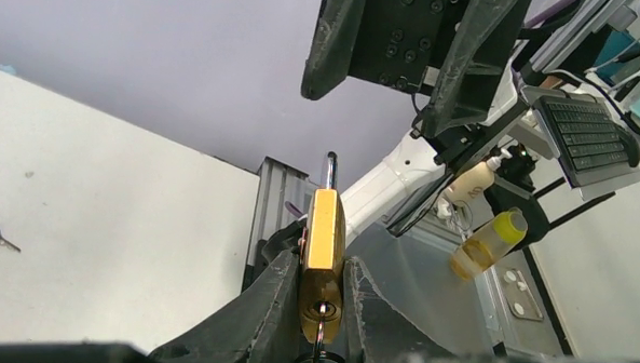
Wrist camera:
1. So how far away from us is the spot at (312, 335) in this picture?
12.4 centimeters
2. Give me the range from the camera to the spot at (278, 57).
78.5 centimeters
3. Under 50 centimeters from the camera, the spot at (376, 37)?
yes
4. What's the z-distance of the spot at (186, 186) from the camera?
77.3 centimeters
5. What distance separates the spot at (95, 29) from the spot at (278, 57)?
28.8 centimeters
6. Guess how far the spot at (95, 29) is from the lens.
75.7 centimeters
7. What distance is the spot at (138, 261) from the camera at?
63.3 centimeters
